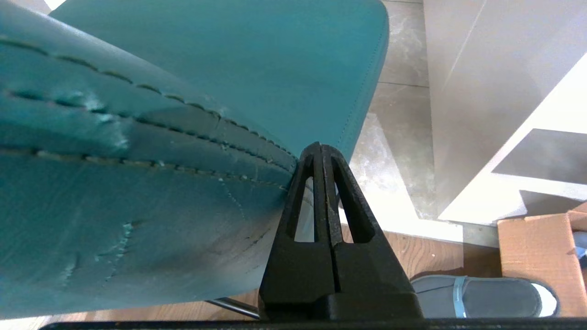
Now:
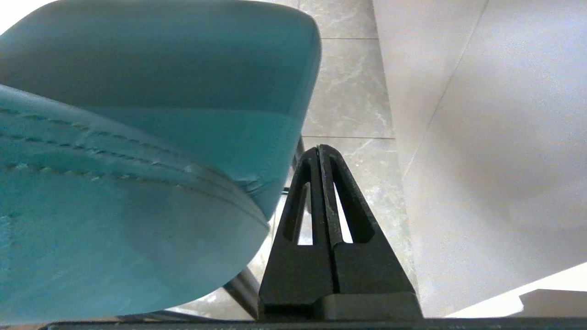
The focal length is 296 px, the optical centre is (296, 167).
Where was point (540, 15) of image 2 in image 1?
out of view
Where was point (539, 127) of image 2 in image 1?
out of view
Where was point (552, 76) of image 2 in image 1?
out of view
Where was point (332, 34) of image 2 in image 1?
out of view
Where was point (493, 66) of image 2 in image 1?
out of view
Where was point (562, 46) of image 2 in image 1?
out of view
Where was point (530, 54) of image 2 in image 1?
out of view
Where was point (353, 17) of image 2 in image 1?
out of view
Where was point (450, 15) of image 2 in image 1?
out of view
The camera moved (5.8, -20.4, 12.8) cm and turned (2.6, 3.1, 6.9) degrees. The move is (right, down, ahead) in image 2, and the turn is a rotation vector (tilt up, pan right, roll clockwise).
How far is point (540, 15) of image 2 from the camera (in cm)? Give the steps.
In image 1: out of view, so can't triangulate
Estimated depth ≈ 26.8 cm
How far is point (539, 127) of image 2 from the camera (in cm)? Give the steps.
In image 1: out of view, so can't triangulate
Estimated depth ≈ 26.9 cm
